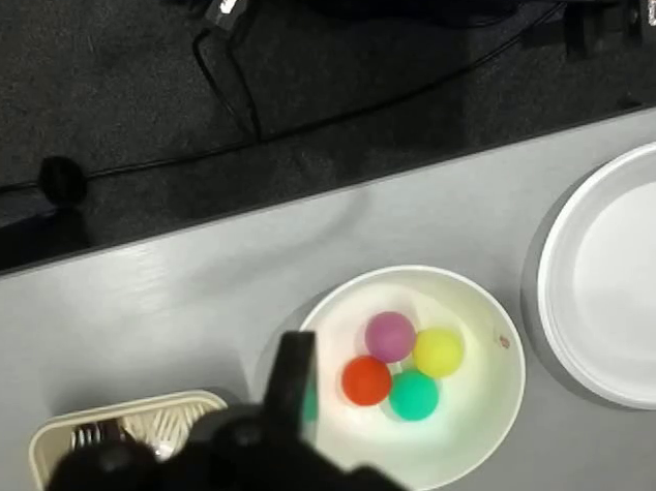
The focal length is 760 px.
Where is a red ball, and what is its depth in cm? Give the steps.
Pixel: (365, 379)
Edges: (340, 381), (391, 381)
Size in the image = 391 - 340 = 51 px
Actual size ≈ 4.1 cm
Distance = focal length * actual size / size in the image = 760 * 4.1 / 51 = 61.1 cm
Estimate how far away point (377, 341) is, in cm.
59.1
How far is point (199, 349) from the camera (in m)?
0.613
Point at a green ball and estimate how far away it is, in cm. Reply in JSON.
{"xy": [413, 395], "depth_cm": 60.3}
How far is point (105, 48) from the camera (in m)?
1.303
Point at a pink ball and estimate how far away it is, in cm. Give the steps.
Pixel: (389, 337)
Edges: (363, 337), (415, 337)
Size in the image = 415 - 363 = 52 px
Actual size ≈ 4.1 cm
Distance = focal length * actual size / size in the image = 760 * 4.1 / 52 = 59.9 cm
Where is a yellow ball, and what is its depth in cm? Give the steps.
Pixel: (437, 351)
Edges: (413, 353), (464, 353)
Size in the image = 464 - 413 = 51 px
Actual size ≈ 3.9 cm
Distance = focal length * actual size / size in the image = 760 * 3.9 / 51 = 58.1 cm
